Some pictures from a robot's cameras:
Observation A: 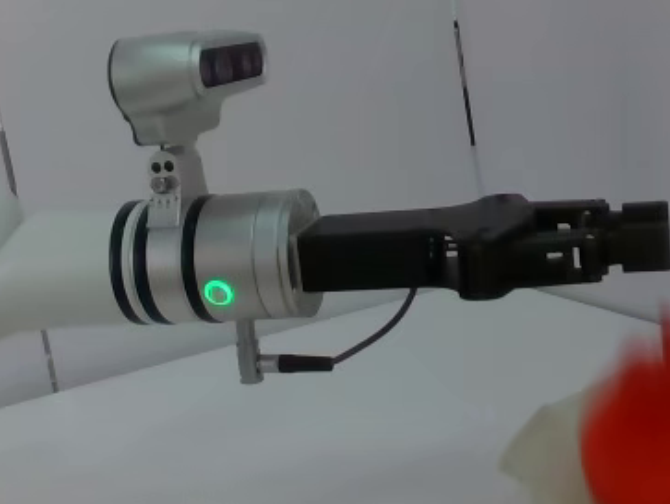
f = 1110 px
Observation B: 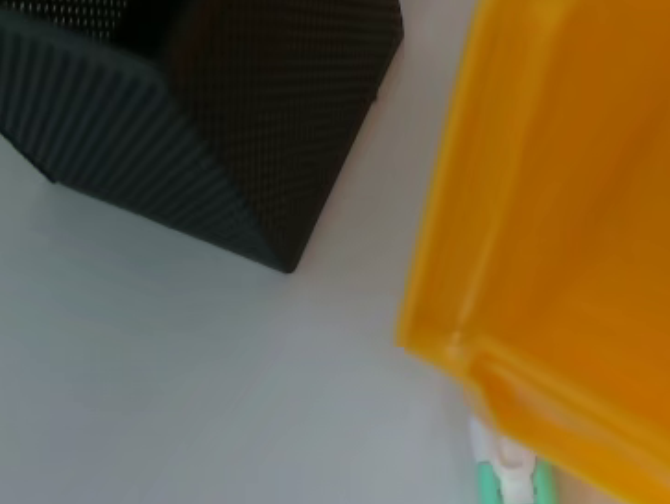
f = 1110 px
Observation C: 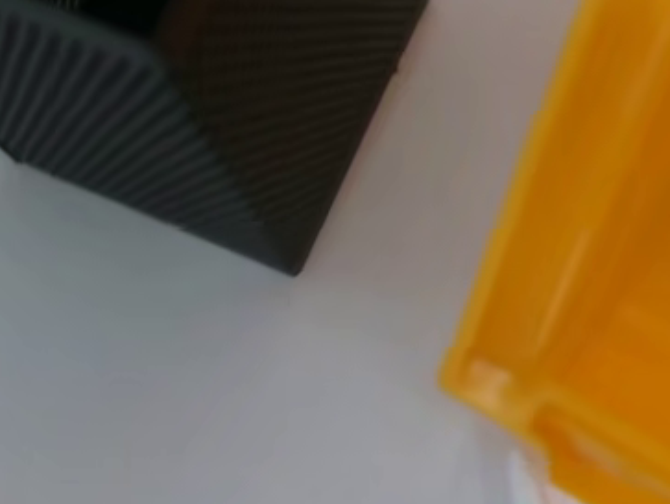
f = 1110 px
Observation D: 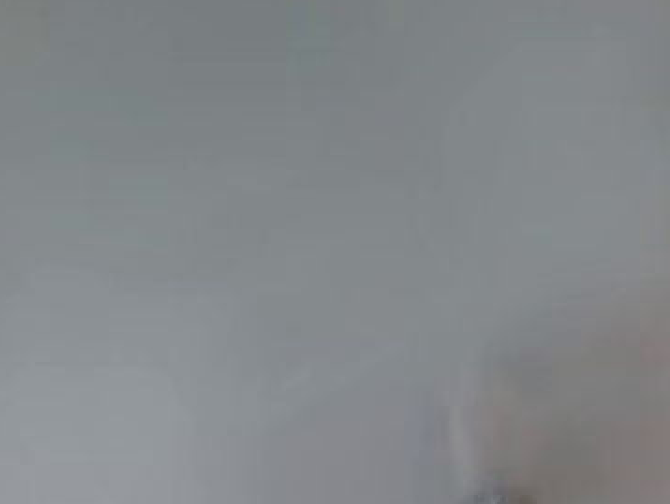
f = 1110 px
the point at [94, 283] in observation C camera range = 0.23 metres
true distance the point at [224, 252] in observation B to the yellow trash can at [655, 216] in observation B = 0.10 metres
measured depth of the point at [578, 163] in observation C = 0.13 metres
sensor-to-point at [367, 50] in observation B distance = 0.26 metres
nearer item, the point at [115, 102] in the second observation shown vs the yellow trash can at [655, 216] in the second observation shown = The point at [115, 102] in the second observation shown
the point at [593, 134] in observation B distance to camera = 0.22 metres
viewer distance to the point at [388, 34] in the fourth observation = 0.24 metres
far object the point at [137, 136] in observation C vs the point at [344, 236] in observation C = The point at [344, 236] in observation C
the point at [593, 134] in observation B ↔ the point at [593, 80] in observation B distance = 0.03 metres
